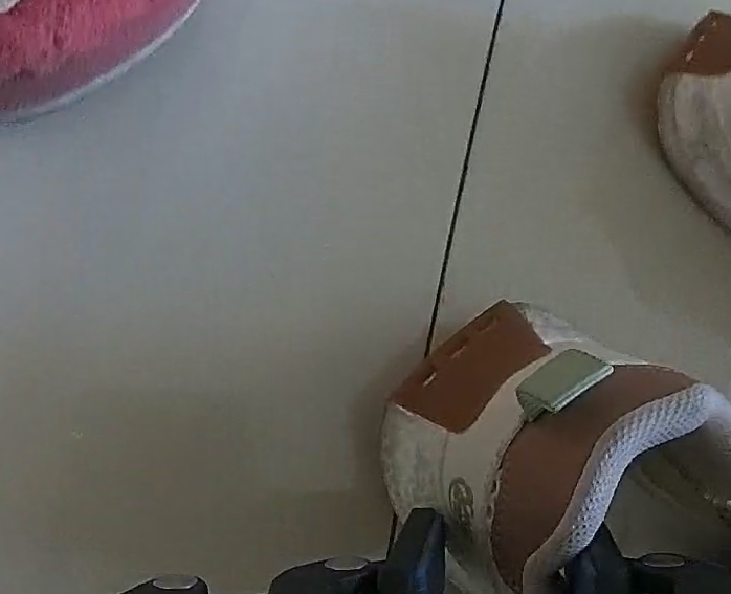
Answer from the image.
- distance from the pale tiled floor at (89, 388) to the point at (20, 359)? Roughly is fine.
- ~18 millimetres.
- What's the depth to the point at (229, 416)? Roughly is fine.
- ~181 millimetres.
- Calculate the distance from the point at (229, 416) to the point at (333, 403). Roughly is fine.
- ~25 millimetres.
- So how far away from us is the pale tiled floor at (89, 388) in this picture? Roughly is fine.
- ~174 millimetres.
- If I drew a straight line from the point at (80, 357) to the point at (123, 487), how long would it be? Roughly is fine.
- ~31 millimetres.
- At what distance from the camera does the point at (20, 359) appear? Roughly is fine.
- ~171 millimetres.
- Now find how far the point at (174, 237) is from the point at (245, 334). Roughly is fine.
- ~29 millimetres.
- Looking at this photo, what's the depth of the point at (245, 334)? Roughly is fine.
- ~185 millimetres.
